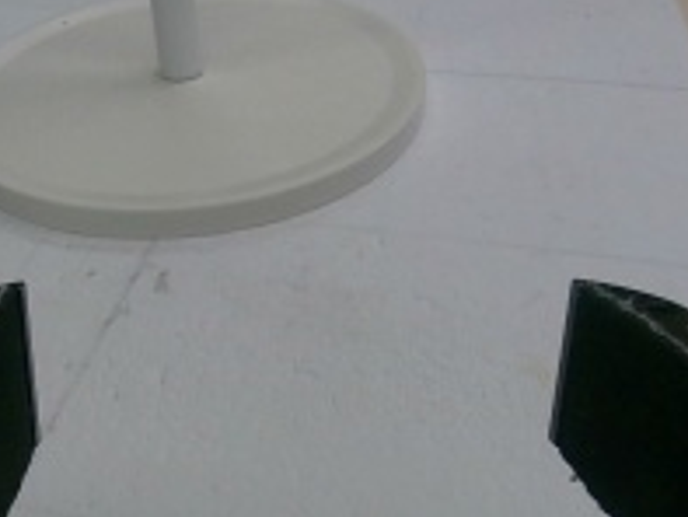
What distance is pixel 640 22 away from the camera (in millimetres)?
403

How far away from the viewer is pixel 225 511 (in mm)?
177

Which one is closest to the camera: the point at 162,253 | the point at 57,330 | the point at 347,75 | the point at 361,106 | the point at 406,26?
the point at 57,330

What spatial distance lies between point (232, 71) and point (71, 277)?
5.28 inches

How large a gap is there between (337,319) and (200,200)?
0.065 m

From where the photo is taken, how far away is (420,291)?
0.794ft

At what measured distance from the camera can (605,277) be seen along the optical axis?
251mm

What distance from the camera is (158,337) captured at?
221 mm

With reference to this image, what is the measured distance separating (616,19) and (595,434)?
35.5cm

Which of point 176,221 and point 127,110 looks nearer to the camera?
point 176,221

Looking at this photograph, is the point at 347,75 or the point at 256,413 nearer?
the point at 256,413

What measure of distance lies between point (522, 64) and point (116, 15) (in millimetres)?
200

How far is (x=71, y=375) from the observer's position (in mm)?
208

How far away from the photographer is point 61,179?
26.5cm

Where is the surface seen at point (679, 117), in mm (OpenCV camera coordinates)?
(130, -55, 330)

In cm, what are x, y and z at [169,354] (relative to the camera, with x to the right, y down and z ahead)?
(-5.1, 2.8, 21.7)

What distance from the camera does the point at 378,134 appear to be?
29.3 centimetres

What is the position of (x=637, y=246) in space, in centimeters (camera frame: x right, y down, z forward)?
(9.2, -0.3, 26.3)

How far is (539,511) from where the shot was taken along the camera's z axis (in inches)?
7.22

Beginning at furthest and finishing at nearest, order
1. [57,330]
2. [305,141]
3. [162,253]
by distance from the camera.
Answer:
[305,141] → [162,253] → [57,330]

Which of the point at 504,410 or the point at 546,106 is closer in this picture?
the point at 504,410

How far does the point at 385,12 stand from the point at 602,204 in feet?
0.613

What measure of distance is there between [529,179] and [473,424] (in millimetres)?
119
